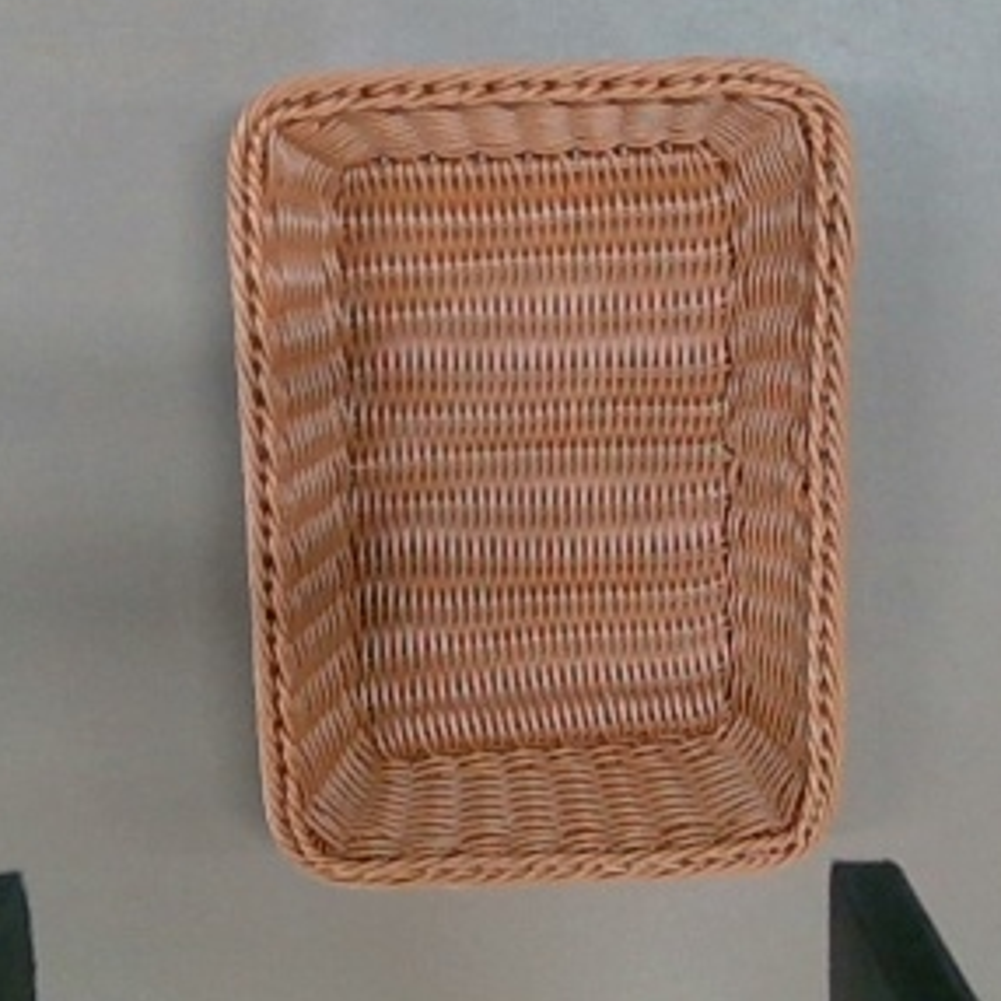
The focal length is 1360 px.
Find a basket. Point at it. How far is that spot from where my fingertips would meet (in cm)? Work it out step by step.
Where the fingertips would meet: pixel (433, 890), depth ≈ 16.4 cm
Basket: pixel (540, 295), depth ≈ 59.9 cm
Ahead = object depth - fingertip depth = 59.9 - 16.4 = 43.5 cm
Right of the fingertips ≈ 1.9 cm
Down from the fingertips ≈ -10.5 cm
Straight-line distance = √(ahead² + right² + down²) = √(43.5² + 1.9² + (-10.5)²) = 44.8 cm
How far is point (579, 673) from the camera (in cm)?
62.6
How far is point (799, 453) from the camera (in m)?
0.563
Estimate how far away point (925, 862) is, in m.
0.644
